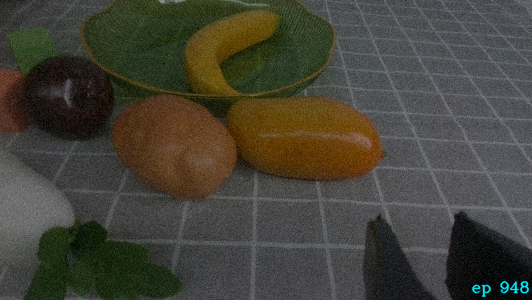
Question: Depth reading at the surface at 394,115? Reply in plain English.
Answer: The distance from the camera to the surface at 394,115 is 36.8 centimeters.

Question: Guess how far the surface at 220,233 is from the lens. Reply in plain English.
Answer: Along the camera's viewing axis, the surface at 220,233 is 25.4 centimeters out.

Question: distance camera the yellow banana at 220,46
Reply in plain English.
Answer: Along the camera's viewing axis, the yellow banana at 220,46 is 38.1 centimeters out.

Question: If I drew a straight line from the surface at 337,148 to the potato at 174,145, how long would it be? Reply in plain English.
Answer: A straight line from the surface at 337,148 to the potato at 174,145 would be 11.1 centimeters long.

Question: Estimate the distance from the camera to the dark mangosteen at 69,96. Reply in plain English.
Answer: The distance between the camera and the dark mangosteen at 69,96 comes out to 27.9 centimeters.

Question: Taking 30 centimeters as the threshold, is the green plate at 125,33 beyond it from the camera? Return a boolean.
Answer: True

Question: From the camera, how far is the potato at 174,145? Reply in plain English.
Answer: The distance between the lens and the potato at 174,145 is 23.6 centimeters.

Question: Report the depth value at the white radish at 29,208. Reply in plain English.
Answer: Seen from the camera, the white radish at 29,208 lies at a depth of 19.7 centimeters.

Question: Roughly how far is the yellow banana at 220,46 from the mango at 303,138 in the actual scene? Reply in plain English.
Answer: The yellow banana at 220,46 and the mango at 303,138 are 16.9 centimeters apart.

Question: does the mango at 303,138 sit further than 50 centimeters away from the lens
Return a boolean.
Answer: False

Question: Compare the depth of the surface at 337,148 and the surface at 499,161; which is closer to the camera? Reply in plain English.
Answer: Between the surface at 337,148 and the surface at 499,161, the one closer to the camera is the surface at 337,148.

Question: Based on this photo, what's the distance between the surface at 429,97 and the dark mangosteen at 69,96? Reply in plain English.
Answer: The vector from the surface at 429,97 to the dark mangosteen at 69,96 has a length of 33.3 centimeters.

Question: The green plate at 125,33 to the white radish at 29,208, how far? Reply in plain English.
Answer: A straight line from the green plate at 125,33 to the white radish at 29,208 would be 27.2 centimeters long.

